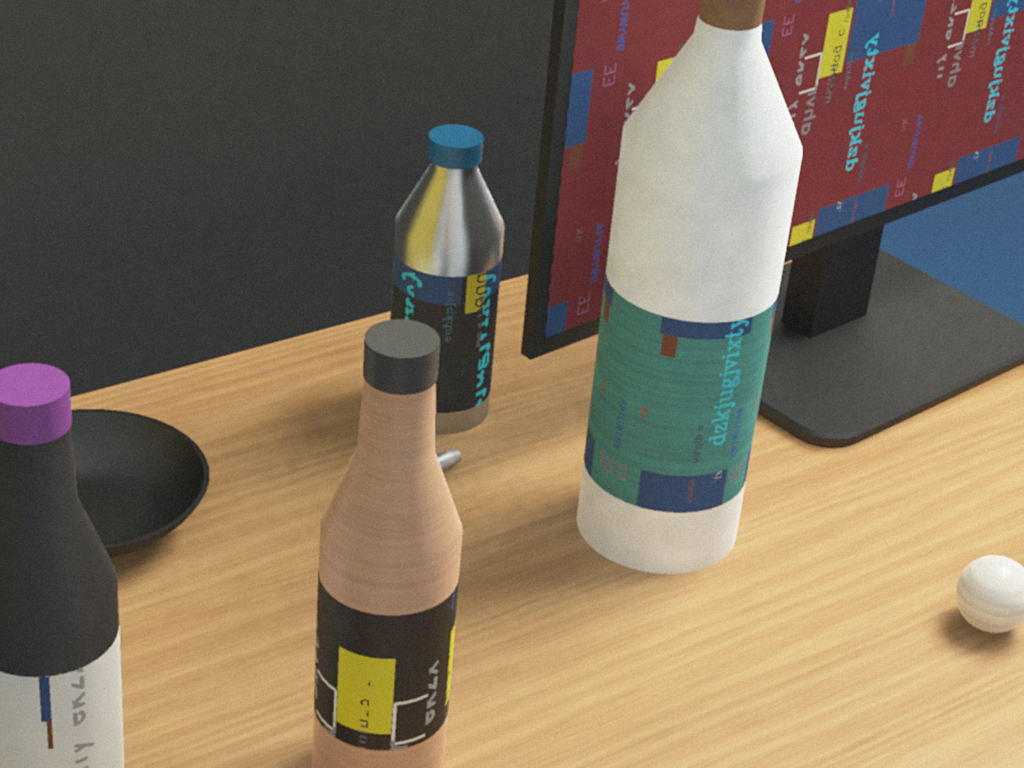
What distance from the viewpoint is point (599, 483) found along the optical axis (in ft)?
3.403

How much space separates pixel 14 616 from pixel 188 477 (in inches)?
11.98

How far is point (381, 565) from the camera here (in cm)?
80.2

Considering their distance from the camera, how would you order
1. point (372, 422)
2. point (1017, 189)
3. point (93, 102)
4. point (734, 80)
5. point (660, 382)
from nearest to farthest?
point (372, 422), point (734, 80), point (660, 382), point (93, 102), point (1017, 189)

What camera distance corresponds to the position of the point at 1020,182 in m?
3.029

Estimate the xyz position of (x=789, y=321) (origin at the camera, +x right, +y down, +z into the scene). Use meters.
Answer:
(0.178, -0.040, 1.258)

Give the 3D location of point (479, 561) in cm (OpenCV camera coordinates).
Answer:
(-1.7, 9.4, 104.1)

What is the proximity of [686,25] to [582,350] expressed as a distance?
0.277 m

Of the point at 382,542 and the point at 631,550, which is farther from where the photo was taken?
the point at 631,550

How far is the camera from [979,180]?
127.9 centimetres

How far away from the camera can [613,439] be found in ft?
3.335

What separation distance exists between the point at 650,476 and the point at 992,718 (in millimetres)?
207

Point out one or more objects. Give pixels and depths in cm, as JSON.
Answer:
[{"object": "ball", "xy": [992, 594], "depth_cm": 100.0}]

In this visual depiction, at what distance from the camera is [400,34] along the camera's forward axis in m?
1.351

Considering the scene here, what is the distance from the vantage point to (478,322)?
3.638 ft

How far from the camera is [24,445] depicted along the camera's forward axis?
0.727 metres

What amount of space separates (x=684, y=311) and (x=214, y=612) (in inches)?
10.99

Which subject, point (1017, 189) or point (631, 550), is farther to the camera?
point (1017, 189)
